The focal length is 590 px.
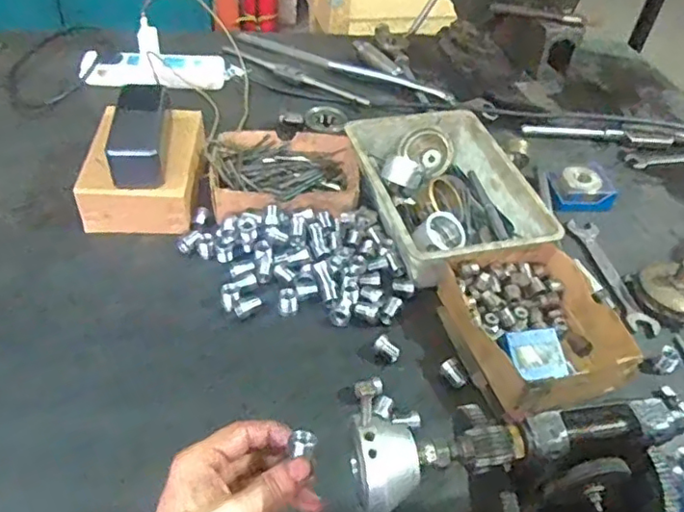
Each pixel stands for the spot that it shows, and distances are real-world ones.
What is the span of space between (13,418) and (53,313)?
0.117 m

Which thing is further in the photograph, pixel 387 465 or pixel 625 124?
pixel 625 124

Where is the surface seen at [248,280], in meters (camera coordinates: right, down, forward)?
(-0.097, 0.025, 0.610)

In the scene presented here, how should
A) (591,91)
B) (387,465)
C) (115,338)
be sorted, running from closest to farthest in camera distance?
(387,465), (115,338), (591,91)

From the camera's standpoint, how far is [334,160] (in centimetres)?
75.6

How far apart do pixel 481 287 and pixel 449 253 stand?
0.180 feet

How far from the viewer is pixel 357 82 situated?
37.06 inches

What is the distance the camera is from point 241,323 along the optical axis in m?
0.593

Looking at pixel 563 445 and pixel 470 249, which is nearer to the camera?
pixel 563 445

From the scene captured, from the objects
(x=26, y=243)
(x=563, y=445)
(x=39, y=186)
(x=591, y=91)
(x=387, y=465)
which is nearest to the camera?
(x=387, y=465)

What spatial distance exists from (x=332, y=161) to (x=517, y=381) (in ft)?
1.215

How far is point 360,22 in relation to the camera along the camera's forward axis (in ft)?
7.093

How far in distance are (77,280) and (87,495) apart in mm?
238

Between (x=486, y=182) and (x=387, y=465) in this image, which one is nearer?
(x=387, y=465)

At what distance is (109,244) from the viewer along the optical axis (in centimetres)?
64.7

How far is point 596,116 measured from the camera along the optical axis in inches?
35.94

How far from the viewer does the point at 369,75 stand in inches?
37.34

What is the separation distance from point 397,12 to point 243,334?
6.092 feet

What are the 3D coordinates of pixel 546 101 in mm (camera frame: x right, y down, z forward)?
(330, -249, 965)

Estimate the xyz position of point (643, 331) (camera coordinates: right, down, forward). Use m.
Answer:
(0.314, 0.079, 0.625)

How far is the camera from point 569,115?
3.004 feet

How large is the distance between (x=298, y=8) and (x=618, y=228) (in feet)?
6.501

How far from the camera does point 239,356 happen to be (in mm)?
564
